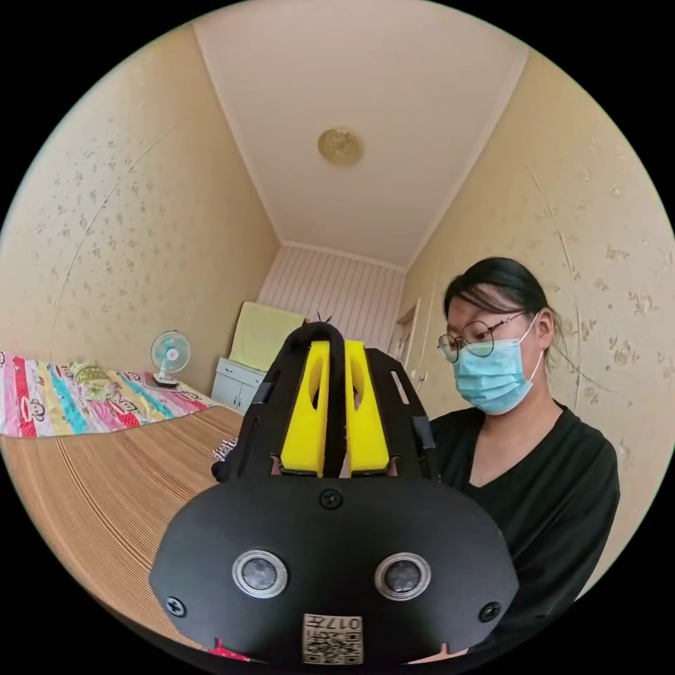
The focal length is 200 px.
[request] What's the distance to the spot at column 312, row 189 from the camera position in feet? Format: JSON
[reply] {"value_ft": 6.3}
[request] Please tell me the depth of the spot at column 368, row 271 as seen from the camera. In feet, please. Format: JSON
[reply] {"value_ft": 10.1}
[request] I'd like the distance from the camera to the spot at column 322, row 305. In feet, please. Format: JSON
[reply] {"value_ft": 9.8}
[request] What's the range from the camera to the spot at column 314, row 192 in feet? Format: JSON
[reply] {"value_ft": 6.4}
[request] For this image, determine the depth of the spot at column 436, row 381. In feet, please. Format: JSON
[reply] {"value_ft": 4.3}
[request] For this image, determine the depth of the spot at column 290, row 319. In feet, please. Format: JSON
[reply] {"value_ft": 8.7}
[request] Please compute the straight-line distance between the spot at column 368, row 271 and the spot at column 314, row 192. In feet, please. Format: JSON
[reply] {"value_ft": 4.9}
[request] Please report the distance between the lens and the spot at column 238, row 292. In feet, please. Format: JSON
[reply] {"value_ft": 8.2}
